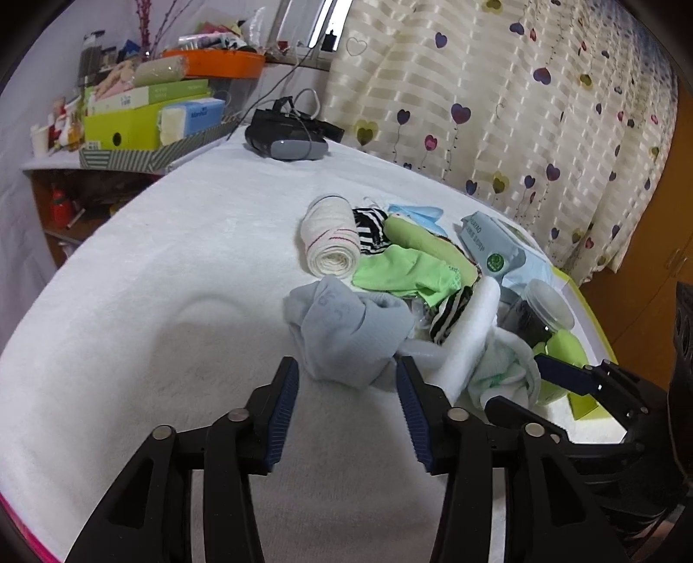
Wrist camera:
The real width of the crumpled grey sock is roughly 5.3 cm.
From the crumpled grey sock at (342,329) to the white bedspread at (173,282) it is 13.5 cm.
